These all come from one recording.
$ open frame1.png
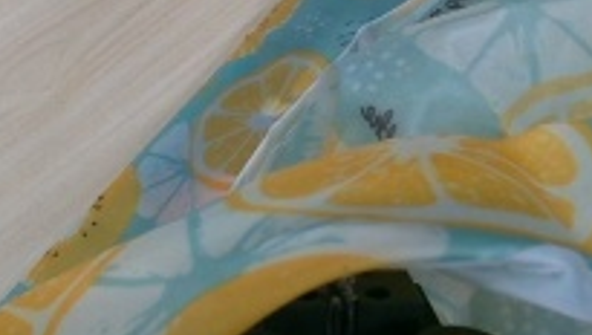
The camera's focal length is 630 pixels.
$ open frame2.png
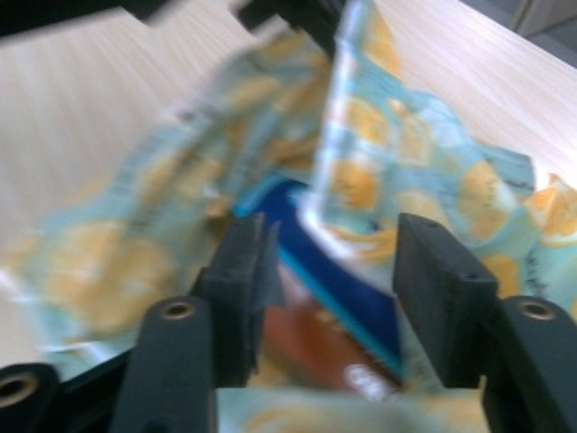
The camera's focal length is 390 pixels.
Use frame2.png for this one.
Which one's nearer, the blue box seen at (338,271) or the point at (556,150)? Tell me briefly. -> The blue box seen at (338,271), I think.
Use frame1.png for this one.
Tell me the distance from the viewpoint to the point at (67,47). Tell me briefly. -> Close to 22.8 cm.
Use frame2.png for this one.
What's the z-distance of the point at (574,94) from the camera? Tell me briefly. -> Roughly 37.0 cm from the viewpoint.
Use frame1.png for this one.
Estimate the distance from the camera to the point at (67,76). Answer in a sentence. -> That's 22.3 cm.
